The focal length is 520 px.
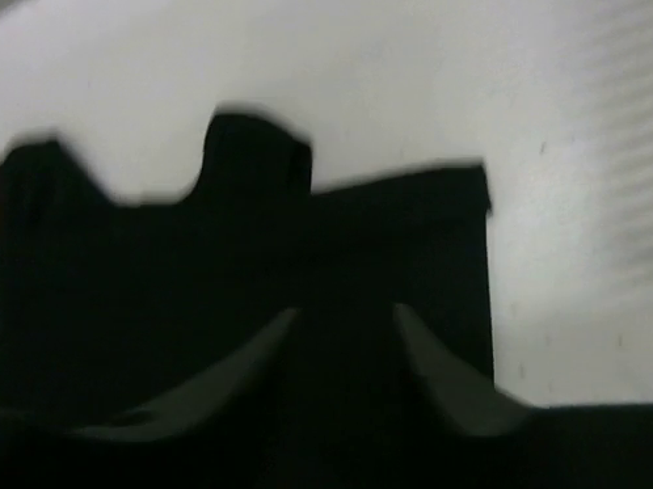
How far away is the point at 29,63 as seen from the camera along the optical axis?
38.5 cm

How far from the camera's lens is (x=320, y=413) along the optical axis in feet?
0.907

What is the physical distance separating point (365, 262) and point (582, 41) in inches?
5.97

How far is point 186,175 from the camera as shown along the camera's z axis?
1.059 ft

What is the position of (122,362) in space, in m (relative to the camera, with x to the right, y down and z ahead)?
(-0.127, 0.074, 0.330)

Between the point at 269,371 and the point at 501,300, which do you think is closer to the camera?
the point at 269,371

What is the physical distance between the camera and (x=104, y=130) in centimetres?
35.2

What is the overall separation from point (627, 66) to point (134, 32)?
0.972 ft

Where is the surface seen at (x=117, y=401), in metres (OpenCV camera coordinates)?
(-0.131, 0.099, 0.331)

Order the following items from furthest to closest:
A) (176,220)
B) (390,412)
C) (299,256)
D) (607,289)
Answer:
(176,220)
(299,256)
(390,412)
(607,289)

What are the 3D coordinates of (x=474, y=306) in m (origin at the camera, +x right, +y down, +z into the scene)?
(0.073, 0.030, 0.250)

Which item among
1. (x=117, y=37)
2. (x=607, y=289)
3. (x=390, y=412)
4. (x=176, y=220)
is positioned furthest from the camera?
(x=117, y=37)

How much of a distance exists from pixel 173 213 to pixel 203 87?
7.9 cm

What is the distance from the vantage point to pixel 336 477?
270 mm

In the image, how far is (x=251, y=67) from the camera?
31.0cm

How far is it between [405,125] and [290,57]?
8.3 cm

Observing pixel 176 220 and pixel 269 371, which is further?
pixel 176 220

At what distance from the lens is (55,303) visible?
0.354 m

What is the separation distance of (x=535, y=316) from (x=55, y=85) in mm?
349

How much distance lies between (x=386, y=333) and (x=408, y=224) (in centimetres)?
5.7

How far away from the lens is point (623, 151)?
228 mm

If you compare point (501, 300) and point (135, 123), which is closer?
point (501, 300)

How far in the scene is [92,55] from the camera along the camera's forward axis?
36.1 cm
